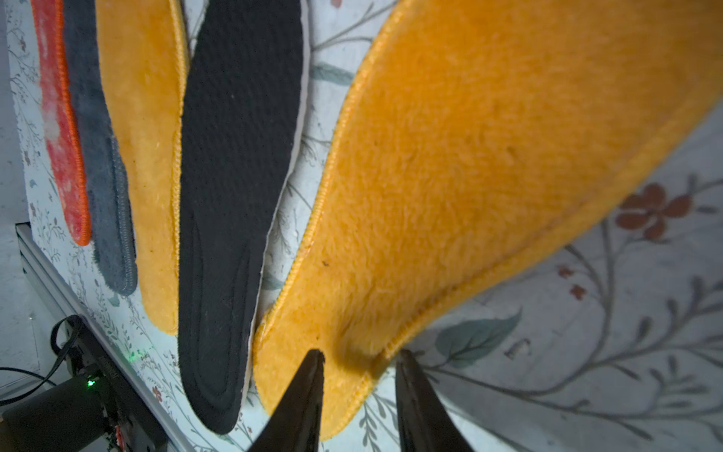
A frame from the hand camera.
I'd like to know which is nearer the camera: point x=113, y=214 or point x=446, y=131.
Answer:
Point x=446, y=131.
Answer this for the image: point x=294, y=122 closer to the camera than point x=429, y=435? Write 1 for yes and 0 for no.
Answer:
0
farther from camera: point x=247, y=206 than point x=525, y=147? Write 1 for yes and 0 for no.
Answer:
1
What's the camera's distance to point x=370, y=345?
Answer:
4.0in.
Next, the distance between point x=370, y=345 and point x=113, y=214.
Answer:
8.8in.
